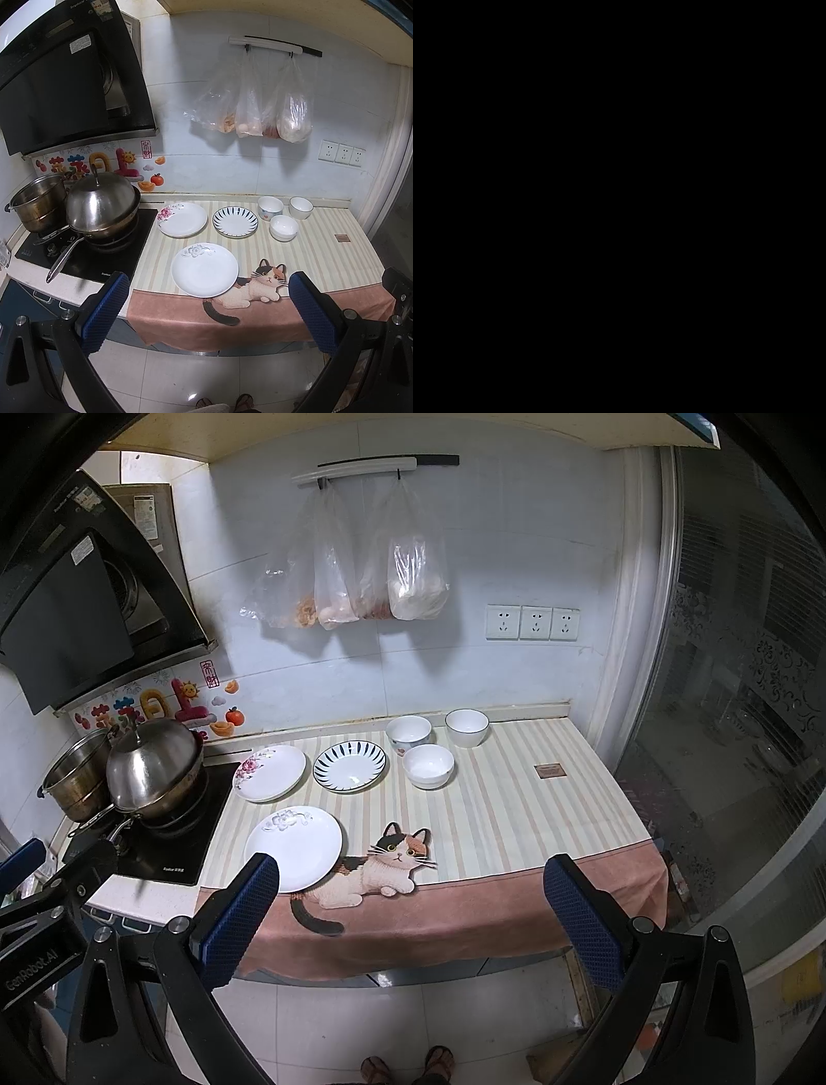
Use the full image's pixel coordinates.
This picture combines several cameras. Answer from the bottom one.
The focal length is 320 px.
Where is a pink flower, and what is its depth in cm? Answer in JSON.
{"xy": [252, 764], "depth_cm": 78.7}
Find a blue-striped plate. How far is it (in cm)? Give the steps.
Pixel: (351, 767)
Opposite edges: (313, 776), (386, 757)
Size in the image = √((386 − 313)² + (776 − 757)²) = 75 px
Real size ≈ 18.4 cm
Distance from the camera = focal length × real size ÷ size in the image = 320 × 18.4 ÷ 75 = 78.5 cm
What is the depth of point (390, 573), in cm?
50.9
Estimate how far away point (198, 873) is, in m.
0.538
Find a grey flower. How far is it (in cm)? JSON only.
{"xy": [293, 848], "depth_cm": 59.3}
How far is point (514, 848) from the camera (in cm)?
57.0
